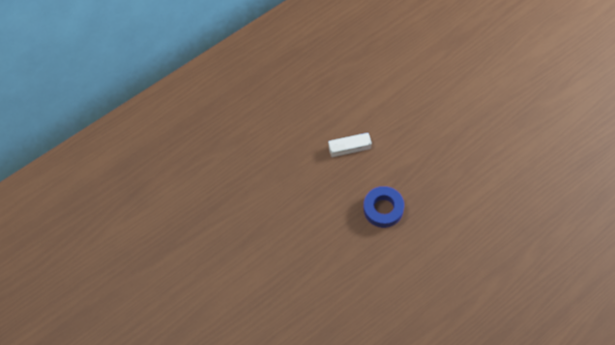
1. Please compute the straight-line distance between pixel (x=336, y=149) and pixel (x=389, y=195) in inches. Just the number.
4.4
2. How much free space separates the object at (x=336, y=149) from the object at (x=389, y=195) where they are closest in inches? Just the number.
3.0
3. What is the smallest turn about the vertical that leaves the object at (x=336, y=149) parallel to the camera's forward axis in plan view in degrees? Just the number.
82
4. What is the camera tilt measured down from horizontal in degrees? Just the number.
63
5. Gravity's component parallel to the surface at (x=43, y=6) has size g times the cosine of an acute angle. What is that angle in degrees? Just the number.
0
